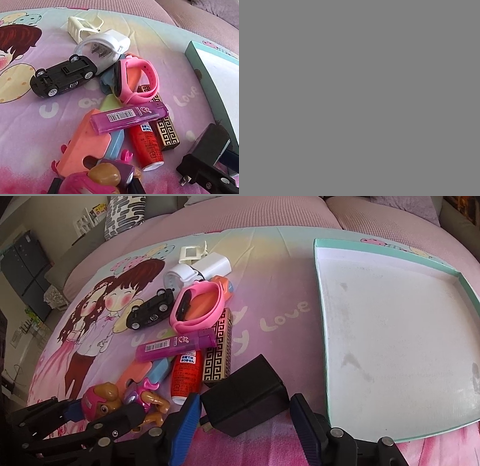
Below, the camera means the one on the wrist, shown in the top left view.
What distance is the blue bar at x=117, y=141 from the camera at in millimeters?

145 millimeters

For this image, determine the depth of the black charger at x=204, y=155. In millimeters, please.

134 millimeters

If I'm looking through this camera, how far away is the spot at x=215, y=186 in millimeters?

94 millimeters

Between the blue bar at x=117, y=141 and the black charger at x=204, y=155, how far is it in millimeters?

82 millimeters

please estimate depth for the spot at x=179, y=46
In millimeters, please.

322 millimeters

The spot at x=58, y=168 and the spot at x=198, y=110: which one is nearer to the camera?

the spot at x=58, y=168

